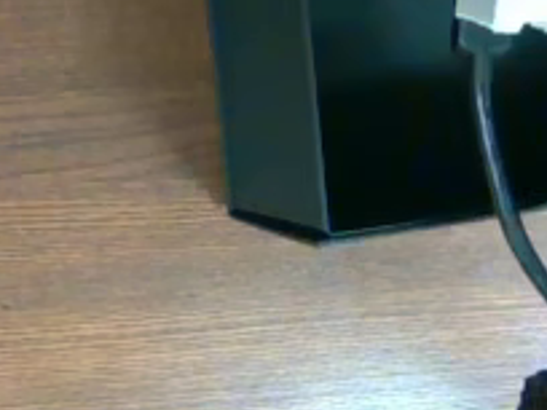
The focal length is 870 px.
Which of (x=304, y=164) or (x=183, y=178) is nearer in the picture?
(x=304, y=164)

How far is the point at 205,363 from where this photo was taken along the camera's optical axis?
0.357 meters

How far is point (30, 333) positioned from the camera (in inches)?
12.95

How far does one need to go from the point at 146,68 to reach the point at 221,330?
10.9 centimetres

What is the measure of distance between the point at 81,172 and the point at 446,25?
167 millimetres

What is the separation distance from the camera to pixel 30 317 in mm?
328

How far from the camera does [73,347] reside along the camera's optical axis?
0.336m

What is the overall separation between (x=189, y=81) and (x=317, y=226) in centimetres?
9.2

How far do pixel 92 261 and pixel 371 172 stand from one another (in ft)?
0.398

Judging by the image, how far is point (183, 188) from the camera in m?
0.347

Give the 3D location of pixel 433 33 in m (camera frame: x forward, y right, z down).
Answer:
(0.380, 0.066, -0.073)

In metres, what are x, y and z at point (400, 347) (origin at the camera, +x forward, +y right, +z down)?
(0.389, 0.051, 0.059)

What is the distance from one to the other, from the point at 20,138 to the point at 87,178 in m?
0.030

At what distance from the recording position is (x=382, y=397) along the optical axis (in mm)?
388

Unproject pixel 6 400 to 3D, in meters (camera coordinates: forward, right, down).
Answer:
(0.328, -0.101, 0.075)

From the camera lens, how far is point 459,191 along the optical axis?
1.275 ft

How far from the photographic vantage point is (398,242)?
1.261 feet

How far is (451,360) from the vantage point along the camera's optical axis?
399 millimetres

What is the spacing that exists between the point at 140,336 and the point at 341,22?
15.1 cm
